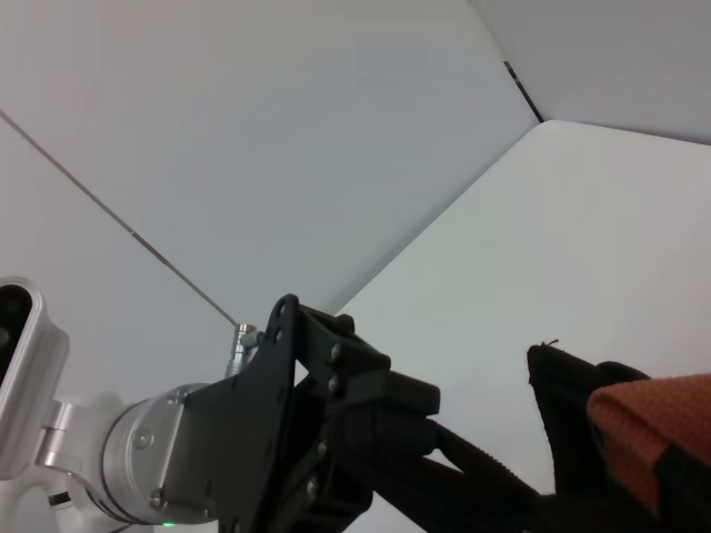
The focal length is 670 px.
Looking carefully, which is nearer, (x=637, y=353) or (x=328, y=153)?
(x=637, y=353)

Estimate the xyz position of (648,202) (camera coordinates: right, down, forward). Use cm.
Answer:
(23.2, -5.3, 55.2)

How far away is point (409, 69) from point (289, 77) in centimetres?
13.3

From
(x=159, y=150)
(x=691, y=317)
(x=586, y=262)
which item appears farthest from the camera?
(x=159, y=150)

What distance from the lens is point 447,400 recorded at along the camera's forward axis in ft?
1.763

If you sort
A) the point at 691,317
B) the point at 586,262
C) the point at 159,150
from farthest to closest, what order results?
the point at 159,150, the point at 586,262, the point at 691,317

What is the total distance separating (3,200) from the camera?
2.028 ft

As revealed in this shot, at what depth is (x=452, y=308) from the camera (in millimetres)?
617

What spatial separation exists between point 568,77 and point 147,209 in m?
0.438

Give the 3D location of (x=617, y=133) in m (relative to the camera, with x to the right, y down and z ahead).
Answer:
(0.242, -0.128, 0.647)

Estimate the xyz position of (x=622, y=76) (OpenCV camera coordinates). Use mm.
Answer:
(229, -169, 599)

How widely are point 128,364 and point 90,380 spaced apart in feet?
0.129

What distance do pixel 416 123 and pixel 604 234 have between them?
26.8 cm

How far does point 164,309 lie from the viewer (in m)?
0.707

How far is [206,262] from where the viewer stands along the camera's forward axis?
709 millimetres

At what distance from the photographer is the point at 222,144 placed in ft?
2.212

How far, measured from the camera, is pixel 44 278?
0.652 meters

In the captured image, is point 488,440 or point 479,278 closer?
point 488,440

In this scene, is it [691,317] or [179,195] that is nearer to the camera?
[691,317]

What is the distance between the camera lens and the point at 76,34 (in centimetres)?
59.5

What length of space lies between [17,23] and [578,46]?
493mm

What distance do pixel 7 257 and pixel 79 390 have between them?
156 mm

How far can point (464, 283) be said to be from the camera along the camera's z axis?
63.0 centimetres
